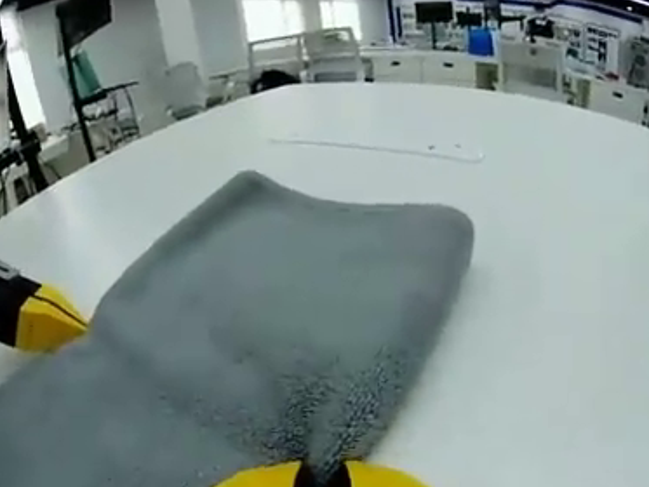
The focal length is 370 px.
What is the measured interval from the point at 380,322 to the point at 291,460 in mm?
67

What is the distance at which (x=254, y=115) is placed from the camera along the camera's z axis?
0.735 m

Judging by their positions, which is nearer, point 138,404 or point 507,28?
point 138,404

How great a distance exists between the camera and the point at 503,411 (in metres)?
0.131

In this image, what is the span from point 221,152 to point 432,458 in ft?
1.603

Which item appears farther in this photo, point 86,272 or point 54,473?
point 86,272

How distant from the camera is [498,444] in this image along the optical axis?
118mm

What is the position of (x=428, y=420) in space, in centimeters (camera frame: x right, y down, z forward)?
(4.4, 7.1, 13.4)

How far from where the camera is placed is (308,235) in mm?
214

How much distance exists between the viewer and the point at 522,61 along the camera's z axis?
7.011 ft

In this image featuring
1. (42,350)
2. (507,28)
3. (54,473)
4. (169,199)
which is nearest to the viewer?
(54,473)

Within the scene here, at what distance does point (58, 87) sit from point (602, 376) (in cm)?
513.0

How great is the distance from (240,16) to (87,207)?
4.831 metres

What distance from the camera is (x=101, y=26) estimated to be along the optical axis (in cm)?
137.1

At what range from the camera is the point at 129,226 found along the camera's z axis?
0.338m

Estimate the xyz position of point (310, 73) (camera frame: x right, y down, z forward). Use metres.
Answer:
(-0.101, -1.406, 2.809)

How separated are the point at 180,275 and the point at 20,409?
0.394 feet

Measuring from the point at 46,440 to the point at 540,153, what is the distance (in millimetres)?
528

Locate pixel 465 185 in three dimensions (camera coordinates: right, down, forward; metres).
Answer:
(0.130, -0.057, 0.323)

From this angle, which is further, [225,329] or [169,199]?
[169,199]

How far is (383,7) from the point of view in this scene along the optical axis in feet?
21.112

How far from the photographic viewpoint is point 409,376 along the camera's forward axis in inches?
5.40

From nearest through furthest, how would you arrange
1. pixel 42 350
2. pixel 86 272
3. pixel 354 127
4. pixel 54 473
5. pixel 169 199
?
pixel 54 473 → pixel 42 350 → pixel 86 272 → pixel 169 199 → pixel 354 127
